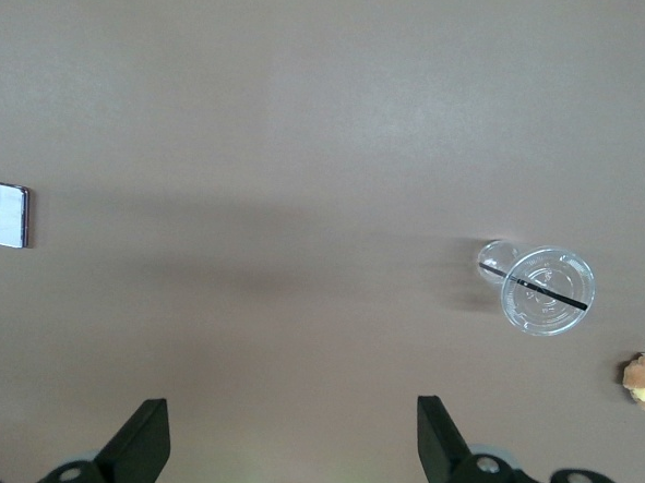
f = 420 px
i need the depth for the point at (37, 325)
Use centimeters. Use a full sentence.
The range from the camera to the point at (37, 325) is 62.4 centimeters.
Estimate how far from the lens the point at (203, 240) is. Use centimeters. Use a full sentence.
The point at (203, 240) appears at a camera distance of 59.0 centimeters.
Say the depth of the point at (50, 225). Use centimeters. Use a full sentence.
The estimated depth of the point at (50, 225) from the camera is 59.4 centimeters.
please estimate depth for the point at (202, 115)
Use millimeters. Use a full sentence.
The point at (202, 115) has a depth from the camera of 558 millimeters.
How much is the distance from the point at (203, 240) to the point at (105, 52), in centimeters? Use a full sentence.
Measured in 3D, the distance from the point at (203, 240) to the point at (105, 52) is 27.3 centimeters.
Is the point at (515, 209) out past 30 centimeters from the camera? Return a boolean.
true
